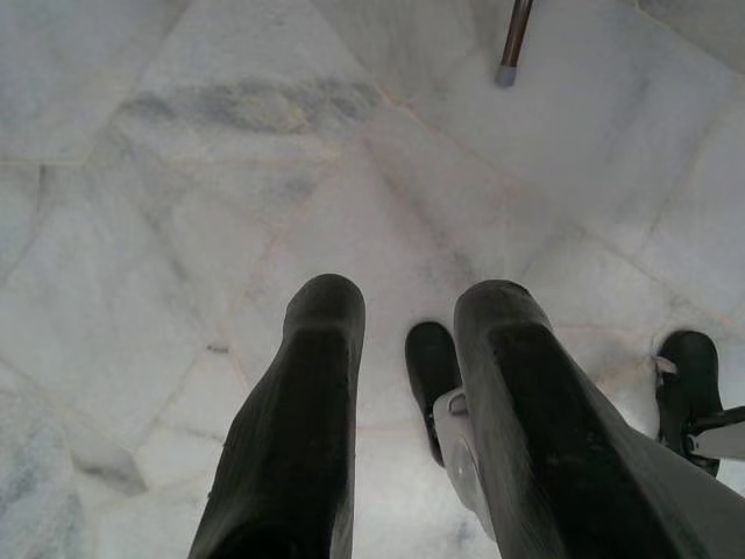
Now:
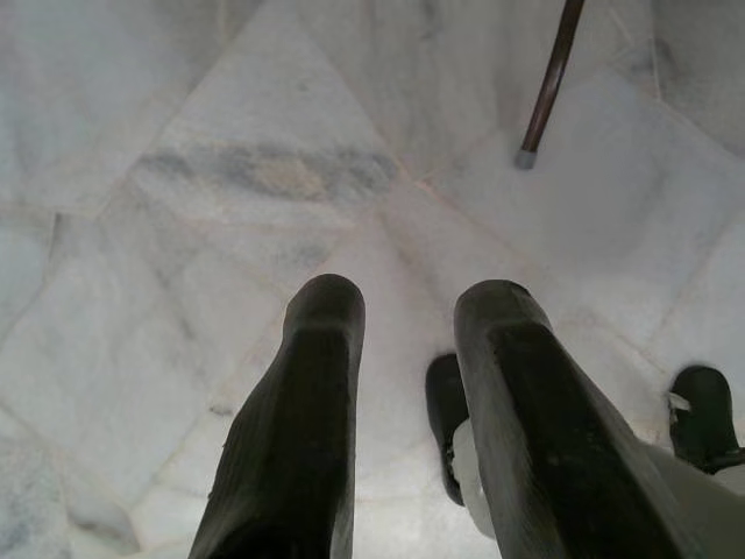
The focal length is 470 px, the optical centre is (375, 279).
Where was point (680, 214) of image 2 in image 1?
[663, 122]
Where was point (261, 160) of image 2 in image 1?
[242, 96]
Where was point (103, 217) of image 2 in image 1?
[88, 165]
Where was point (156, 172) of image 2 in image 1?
[138, 117]
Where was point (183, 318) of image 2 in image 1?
[174, 259]
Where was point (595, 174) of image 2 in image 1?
[576, 87]
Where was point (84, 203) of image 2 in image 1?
[68, 152]
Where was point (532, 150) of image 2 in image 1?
[512, 65]
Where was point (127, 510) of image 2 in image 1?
[131, 453]
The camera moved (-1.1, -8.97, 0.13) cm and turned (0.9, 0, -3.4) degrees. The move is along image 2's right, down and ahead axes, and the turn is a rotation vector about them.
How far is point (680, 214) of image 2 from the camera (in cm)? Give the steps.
Match in image 1: (663, 122)
Lens distortion: small
Without the rotation = (663, 122) rotated by (-0.9, 0, 3.4) degrees = (670, 147)
Parallax in y = 147 - 214 = -67 px
Pixels from centre = 147 - 279 = -132 px
Depth = (focal length * move down - pixels from centre * move ahead) / parallax = (470 * (-8.97) - (-132) * 0.13) / (-67) = (-4215.9 - (-17.16)) / (-67) = -4198.74 / (-67) = 62.7 cm
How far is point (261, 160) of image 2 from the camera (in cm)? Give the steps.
Match in image 1: (242, 96)
Lens distortion: small
Without the rotation = (242, 96) rotated by (-0.9, 0, 3.4) degrees = (254, 97)
Parallax in y = 97 - 160 = -63 px
Pixels from centre = 97 - 279 = -182 px
Depth = (focal length * move down - pixels from centre * move ahead) / parallax = (470 * (-8.97) - (-182) * 0.13) / (-63) = (-4215.9 - (-23.66)) / (-63) = -4192.24 / (-63) = 66.5 cm
